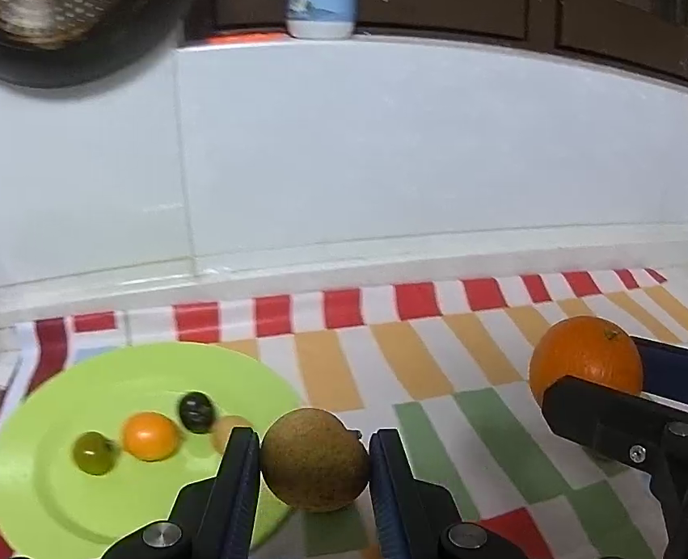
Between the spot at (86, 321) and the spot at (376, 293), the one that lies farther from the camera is the spot at (376, 293).
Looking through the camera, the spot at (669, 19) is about 51.9 centimetres away.
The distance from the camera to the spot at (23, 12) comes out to 26.3 centimetres.
